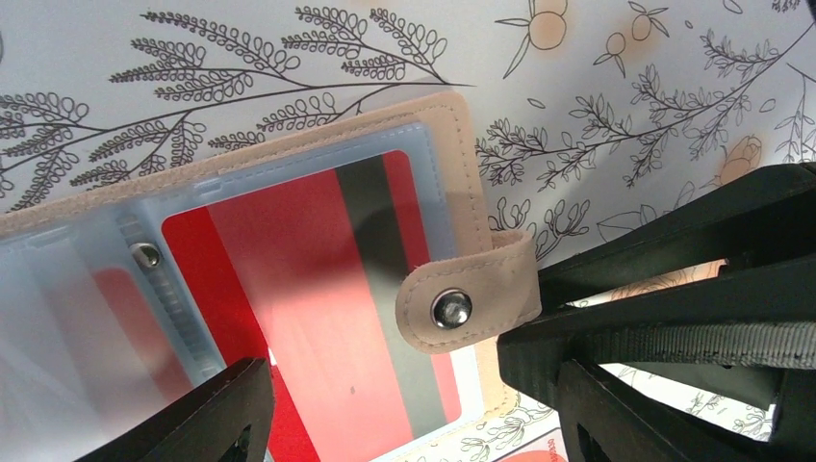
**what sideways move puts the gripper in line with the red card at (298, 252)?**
About 1.1 inches to the left.

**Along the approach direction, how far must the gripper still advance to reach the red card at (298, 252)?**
Approx. 0.5 inches.

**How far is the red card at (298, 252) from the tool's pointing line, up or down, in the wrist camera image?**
I'd say 1.0 inches up.

